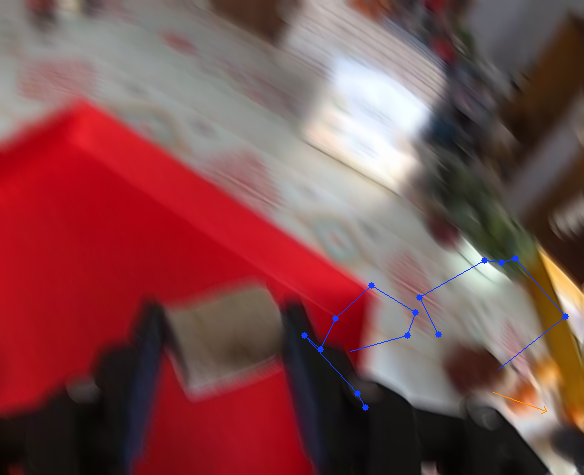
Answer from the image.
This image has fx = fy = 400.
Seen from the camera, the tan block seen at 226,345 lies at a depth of 11 cm.
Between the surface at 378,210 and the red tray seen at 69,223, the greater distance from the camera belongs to the surface at 378,210.
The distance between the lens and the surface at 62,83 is 28 cm.
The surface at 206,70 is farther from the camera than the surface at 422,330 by 10 cm.
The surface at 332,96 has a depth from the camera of 42 cm.
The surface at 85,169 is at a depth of 23 cm.
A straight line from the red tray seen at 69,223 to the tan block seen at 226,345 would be 15 cm long.
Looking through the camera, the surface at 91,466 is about 6 cm away.
